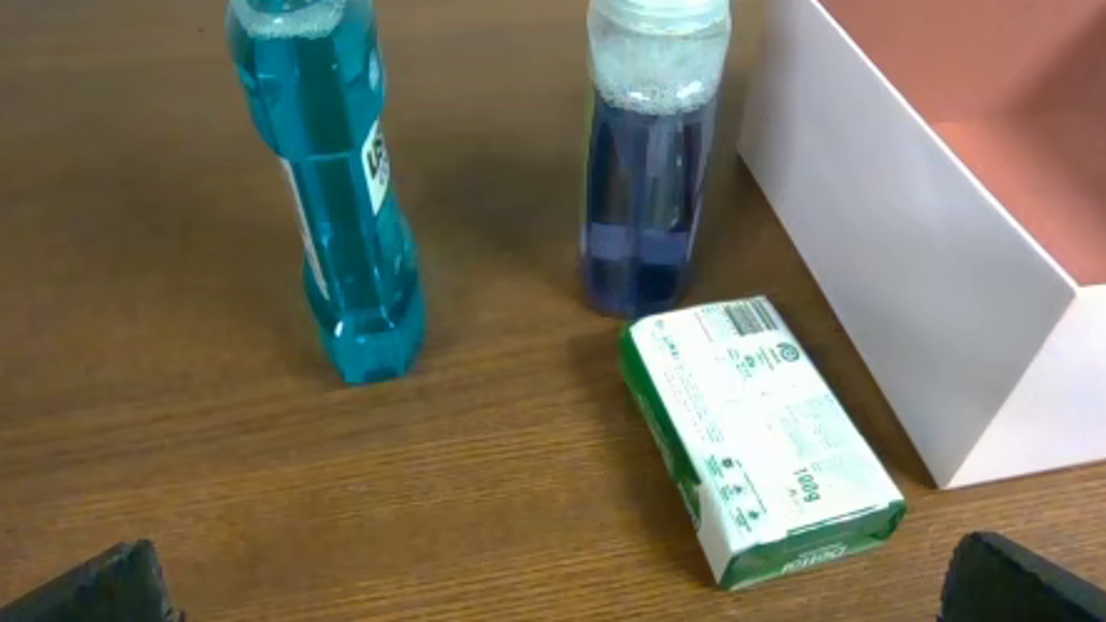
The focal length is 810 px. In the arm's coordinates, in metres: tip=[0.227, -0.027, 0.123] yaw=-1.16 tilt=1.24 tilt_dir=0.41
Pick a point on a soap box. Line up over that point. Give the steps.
Soap box: pixel (795, 500)
Spot straight below the gripper: below the image
Offset right in the image ≈ 0.065 m
Offset up in the image ≈ 0.076 m
Image right, in the arm's axes = (cos(yaw), sin(yaw)) = (cos(-1.16), sin(-1.16)) = (0.399, -0.917)
Image up, in the arm's axes = (-sin(yaw), cos(yaw)) = (0.917, 0.399)
Move = offset right × image right + offset up × image up = 0.065 × (0.399, -0.917) + 0.076 × (0.917, 0.399) = (0.096, -0.029) m
Target = tip + move = (0.227, -0.027) + (0.096, -0.029) = (0.323, -0.056) m
Distance to move = √(0.096² + (-0.029)²) = 0.100 m
Already lined up (within 0.02 m)? 0.100 ≥ 0.02, so no
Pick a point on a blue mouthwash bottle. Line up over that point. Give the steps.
Blue mouthwash bottle: pixel (300, 16)
Spot straight below the gripper: below the image
Offset right in the image ≈ -0.064 m
Offset up in the image ≈ 0.140 m
Image right, in the arm's axes = (cos(yaw), sin(yaw)) = (cos(-1.16), sin(-1.16)) = (0.399, -0.917)
Image up, in the arm's axes = (-sin(yaw), cos(yaw)) = (0.917, 0.399)
Move = offset right × image right + offset up × image up = -0.064 × (0.399, -0.917) + 0.140 × (0.917, 0.399) = (0.103, 0.115) m
Target = tip + move = (0.227, -0.027) + (0.103, 0.115) = (0.330, 0.088) m
Distance to move = √(0.103² + 0.115²) = 0.154 m
Already lined up (within 0.02 m)? 0.154 ≥ 0.02, so no
